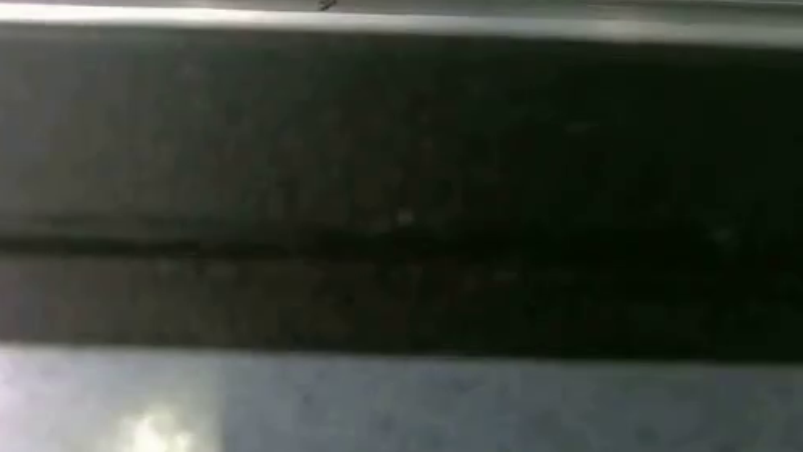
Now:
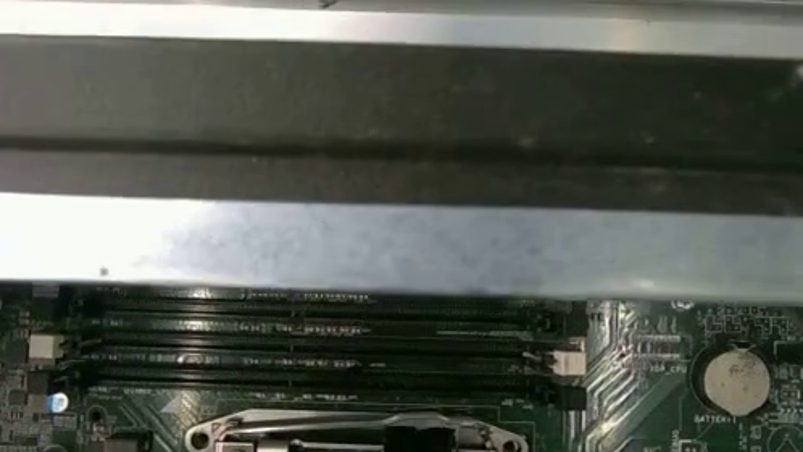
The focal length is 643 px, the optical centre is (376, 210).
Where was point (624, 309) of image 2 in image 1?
hidden
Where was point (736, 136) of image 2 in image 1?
on the gripper
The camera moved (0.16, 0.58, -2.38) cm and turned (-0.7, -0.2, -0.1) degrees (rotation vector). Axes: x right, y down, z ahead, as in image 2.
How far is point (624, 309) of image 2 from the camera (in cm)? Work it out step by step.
Same point in image 1: hidden, so can't triangulate
Depth by eye ≈ 19.6 cm
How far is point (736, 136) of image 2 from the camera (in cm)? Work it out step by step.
Same point in image 1: it moves with the camera, so can't triangulate
Depth by eye ≈ 4.7 cm
